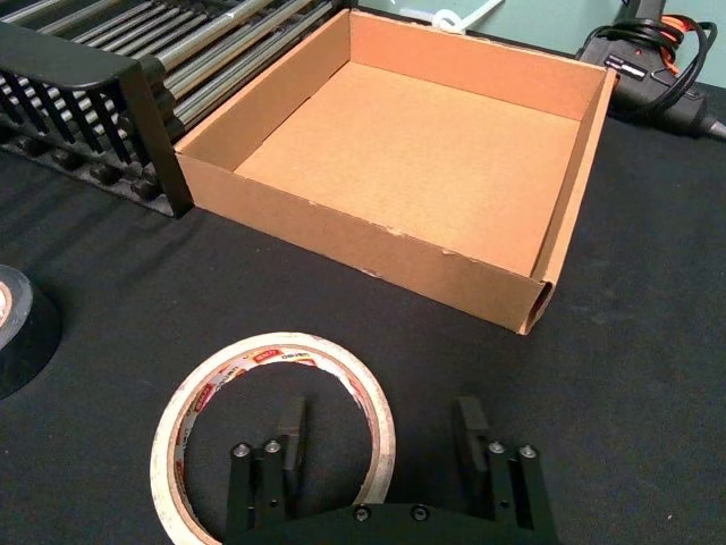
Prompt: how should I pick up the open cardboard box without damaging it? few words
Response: pinch a side wall gently

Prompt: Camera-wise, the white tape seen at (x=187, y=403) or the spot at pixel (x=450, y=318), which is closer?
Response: The white tape seen at (x=187, y=403) sits closer.

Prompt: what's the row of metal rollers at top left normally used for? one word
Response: conveying

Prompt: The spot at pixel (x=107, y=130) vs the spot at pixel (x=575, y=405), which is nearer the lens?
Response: Closer: the spot at pixel (x=575, y=405)

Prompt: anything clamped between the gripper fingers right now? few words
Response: no, nothing

